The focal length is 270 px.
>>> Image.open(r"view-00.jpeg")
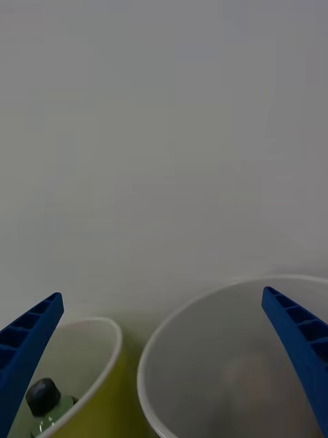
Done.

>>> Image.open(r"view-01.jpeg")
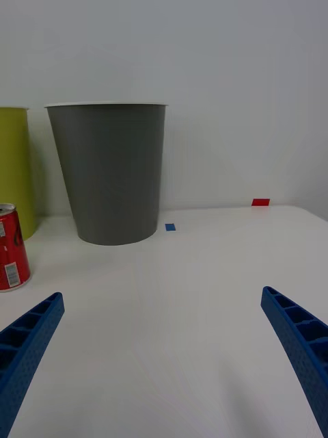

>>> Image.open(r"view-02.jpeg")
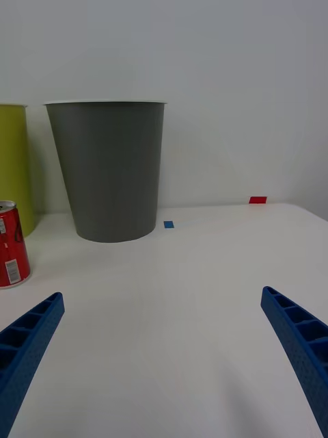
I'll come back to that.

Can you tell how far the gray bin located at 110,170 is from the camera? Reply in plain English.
Along the camera's viewing axis, the gray bin located at 110,170 is 0.416 m out.

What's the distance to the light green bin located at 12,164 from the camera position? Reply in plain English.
The photo places the light green bin located at 12,164 at a depth of 0.440 m.

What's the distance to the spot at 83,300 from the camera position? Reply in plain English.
The spot at 83,300 lies at roughly 0.326 m from the camera.

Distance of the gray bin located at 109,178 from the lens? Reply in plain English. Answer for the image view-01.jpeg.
The range from the camera to the gray bin located at 109,178 is 0.416 m.

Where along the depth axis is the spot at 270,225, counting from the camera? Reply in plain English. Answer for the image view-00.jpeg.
Along the camera's viewing axis, the spot at 270,225 is 0.280 m out.

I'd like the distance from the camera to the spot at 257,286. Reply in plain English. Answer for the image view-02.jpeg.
The spot at 257,286 has a depth from the camera of 0.350 m.

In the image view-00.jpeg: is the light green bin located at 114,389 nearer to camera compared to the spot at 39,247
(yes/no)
Yes

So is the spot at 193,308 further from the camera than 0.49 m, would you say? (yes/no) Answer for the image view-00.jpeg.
No

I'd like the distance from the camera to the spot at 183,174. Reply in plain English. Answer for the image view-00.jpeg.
Measured from the camera, the spot at 183,174 is 0.296 m away.

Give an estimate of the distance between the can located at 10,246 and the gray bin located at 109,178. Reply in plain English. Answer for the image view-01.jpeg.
Measured point to point, the can located at 10,246 and the gray bin located at 109,178 are 0.168 m apart.

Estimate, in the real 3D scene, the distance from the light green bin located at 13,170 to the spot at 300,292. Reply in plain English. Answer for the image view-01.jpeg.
Between the light green bin located at 13,170 and the spot at 300,292, the distance is 0.468 m.

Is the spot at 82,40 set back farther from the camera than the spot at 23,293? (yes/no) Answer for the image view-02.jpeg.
Yes

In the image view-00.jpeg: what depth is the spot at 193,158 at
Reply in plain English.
From where the picture was taken, the spot at 193,158 is about 0.292 m away.

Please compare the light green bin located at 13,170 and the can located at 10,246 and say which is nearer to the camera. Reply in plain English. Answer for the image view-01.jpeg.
For the light green bin located at 13,170 versus the can located at 10,246, closer to the camera is the can.

